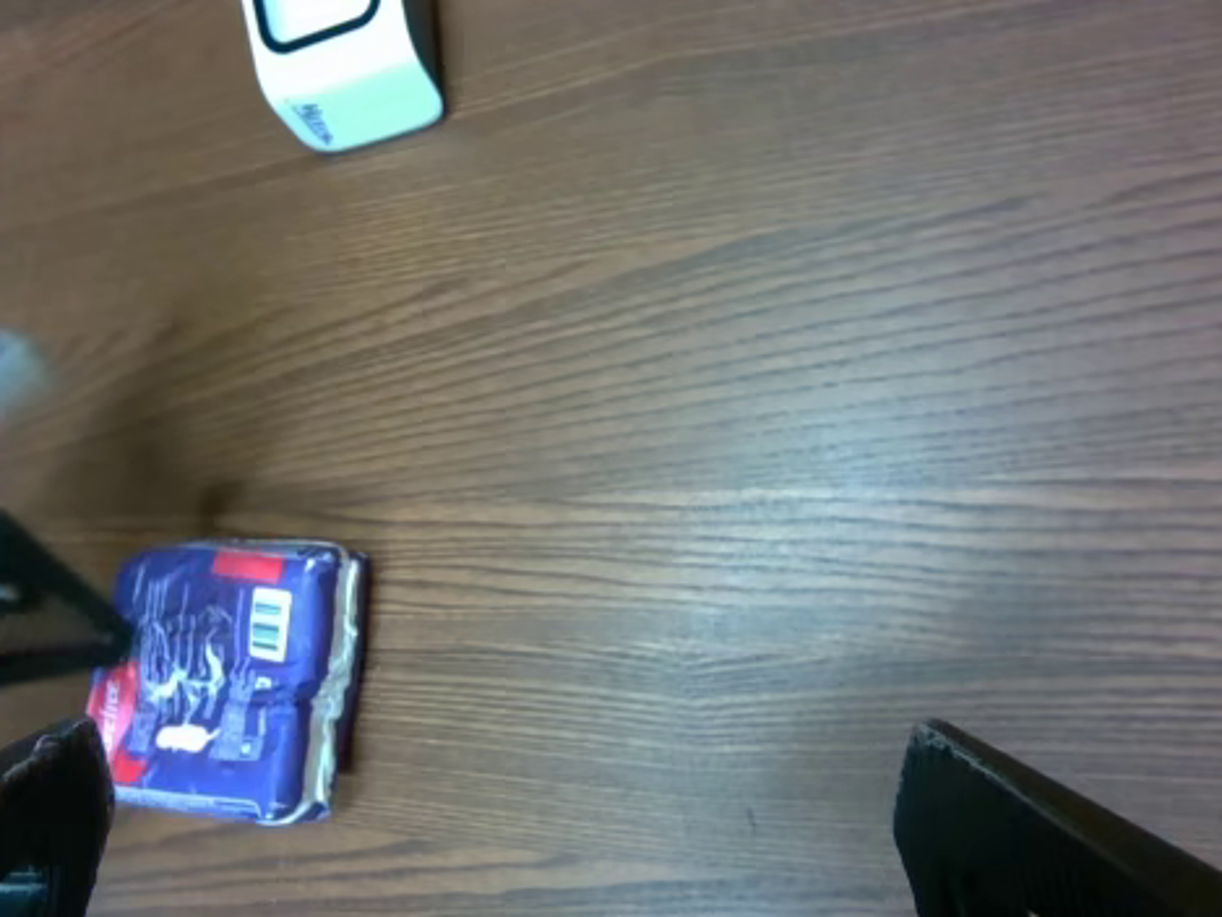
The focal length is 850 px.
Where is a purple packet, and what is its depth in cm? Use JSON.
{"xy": [220, 709], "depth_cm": 40.1}
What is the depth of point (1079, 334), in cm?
34.5
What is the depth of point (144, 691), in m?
0.41
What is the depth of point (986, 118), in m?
0.37
